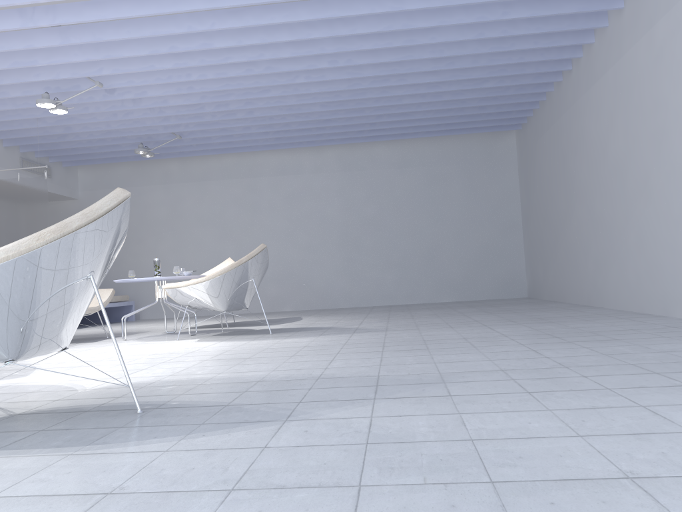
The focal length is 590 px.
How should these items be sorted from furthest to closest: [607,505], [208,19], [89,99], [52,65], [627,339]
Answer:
[89,99]
[52,65]
[208,19]
[627,339]
[607,505]

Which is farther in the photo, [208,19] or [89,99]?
[89,99]

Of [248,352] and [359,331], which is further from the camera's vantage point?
[359,331]

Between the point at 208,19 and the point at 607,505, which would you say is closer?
the point at 607,505

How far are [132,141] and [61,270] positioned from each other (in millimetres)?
6674

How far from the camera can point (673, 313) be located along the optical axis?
13.9ft

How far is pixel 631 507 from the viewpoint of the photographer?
3.13 ft

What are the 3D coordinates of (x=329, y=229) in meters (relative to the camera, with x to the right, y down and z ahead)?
(-0.18, -0.41, 9.22)

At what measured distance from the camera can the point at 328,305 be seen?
918 centimetres

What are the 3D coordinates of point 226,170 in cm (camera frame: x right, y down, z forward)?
(-183, -136, 941)

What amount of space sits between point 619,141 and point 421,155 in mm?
4300

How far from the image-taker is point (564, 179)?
665 cm

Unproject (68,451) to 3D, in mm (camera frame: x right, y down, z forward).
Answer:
(-706, 504, 1528)

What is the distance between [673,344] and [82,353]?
3.71 meters

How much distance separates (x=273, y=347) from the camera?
385 cm

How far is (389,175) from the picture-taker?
917cm

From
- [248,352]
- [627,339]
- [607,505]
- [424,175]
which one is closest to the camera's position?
[607,505]

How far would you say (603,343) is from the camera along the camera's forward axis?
9.97ft

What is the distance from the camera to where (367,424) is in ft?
5.31

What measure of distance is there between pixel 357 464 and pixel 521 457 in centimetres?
35

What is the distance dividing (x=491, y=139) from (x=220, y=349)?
6.48m

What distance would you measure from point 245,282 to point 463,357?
2.50 m

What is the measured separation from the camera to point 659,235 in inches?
172
